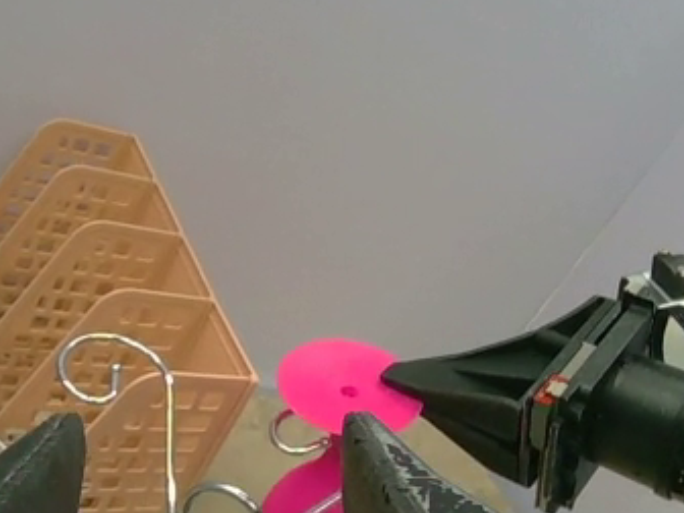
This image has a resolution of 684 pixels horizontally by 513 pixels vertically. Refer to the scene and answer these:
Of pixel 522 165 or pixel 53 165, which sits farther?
pixel 522 165

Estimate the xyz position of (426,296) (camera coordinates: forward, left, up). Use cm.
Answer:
(101.0, -10.3, -5.1)

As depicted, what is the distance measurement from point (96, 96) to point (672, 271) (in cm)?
49.5

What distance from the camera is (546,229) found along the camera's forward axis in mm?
1021

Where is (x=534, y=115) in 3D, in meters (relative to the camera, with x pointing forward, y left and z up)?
(0.905, -0.209, 0.154)

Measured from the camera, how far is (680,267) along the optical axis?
436mm

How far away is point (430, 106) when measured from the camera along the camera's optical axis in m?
0.845

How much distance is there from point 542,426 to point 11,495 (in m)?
0.292

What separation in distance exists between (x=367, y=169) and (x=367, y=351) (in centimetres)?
45.9

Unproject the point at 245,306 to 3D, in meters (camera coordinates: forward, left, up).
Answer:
(0.907, 0.112, -0.058)

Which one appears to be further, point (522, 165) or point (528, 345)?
point (522, 165)

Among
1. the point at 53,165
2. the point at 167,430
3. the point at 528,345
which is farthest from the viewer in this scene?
the point at 53,165

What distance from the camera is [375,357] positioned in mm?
422

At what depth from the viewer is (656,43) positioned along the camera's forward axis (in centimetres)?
91.2

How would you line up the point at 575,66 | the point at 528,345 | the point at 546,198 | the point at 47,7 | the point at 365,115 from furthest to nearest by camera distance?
the point at 546,198 → the point at 575,66 → the point at 365,115 → the point at 47,7 → the point at 528,345

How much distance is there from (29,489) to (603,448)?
31.3cm

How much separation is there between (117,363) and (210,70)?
1.017 ft

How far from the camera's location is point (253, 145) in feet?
2.591

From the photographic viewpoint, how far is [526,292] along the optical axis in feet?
3.543

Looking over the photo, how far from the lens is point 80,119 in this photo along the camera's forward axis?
70.2cm

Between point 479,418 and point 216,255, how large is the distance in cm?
51.9

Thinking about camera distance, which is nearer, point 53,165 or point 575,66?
point 53,165

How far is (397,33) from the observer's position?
78.1 cm
